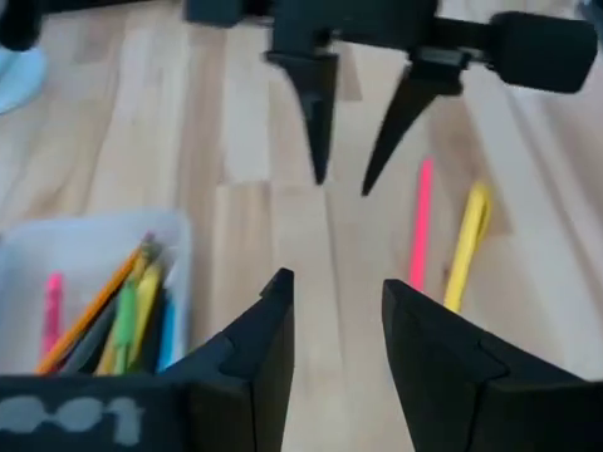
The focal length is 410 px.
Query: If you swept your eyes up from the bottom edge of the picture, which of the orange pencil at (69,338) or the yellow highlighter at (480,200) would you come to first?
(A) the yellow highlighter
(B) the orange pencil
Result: (B) the orange pencil
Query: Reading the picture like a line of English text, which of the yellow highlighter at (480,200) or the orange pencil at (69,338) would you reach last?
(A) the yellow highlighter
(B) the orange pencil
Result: (A) the yellow highlighter
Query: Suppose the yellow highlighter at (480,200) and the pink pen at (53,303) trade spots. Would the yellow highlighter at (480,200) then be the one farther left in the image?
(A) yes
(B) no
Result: (A) yes
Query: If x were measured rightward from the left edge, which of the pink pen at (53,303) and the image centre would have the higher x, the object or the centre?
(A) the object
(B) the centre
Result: (B) the centre
